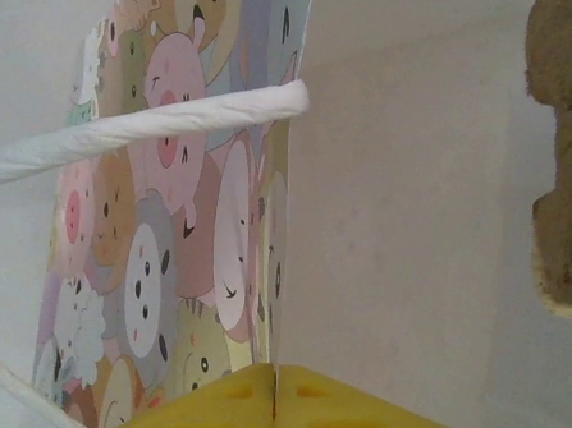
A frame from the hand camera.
Query: Camera-to-spot at pixel (261, 422) range?
Result: In camera coordinates, the spot at pixel (261, 422) has a depth of 70 millimetres.
Query: Find the distance between the spot at pixel (1, 138) and the spot at pixel (374, 413).
Result: As the crow flies, the spot at pixel (1, 138) to the spot at pixel (374, 413) is 395 millimetres.
Query: At what distance from the camera does the spot at pixel (64, 104) appear?
Result: The spot at pixel (64, 104) appears at a camera distance of 396 millimetres.
Query: Checking: how far is the spot at pixel (1, 138) from my camera right now?
Result: The camera is separated from the spot at pixel (1, 138) by 379 millimetres.
Query: Could you estimate how far the spot at pixel (44, 276) is from the camera?
Result: The depth of the spot at pixel (44, 276) is 362 millimetres.
